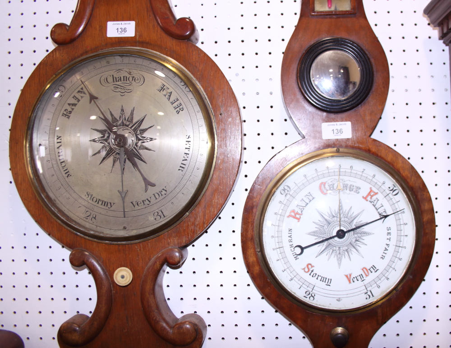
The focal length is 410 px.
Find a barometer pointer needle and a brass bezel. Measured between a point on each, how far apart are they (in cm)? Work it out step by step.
Barometer pointer needle: pixel (115, 132), depth ~ 53.7 cm
Brass bezel: pixel (208, 160), depth ~ 52.8 cm
Difference in the image plane ~ 12.7 cm
Depth difference = 53.7 - 52.8 = 0.9 cm
Total distance = sqrt(difference in the image plane**2 + depth difference**2) = sqrt(12.7**2 + 0.9**2) = 12.7 cm
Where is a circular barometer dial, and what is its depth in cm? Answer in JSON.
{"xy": [121, 145], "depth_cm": 53.4}
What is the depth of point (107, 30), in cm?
55.1
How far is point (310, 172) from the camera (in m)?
0.540
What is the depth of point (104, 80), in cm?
54.4
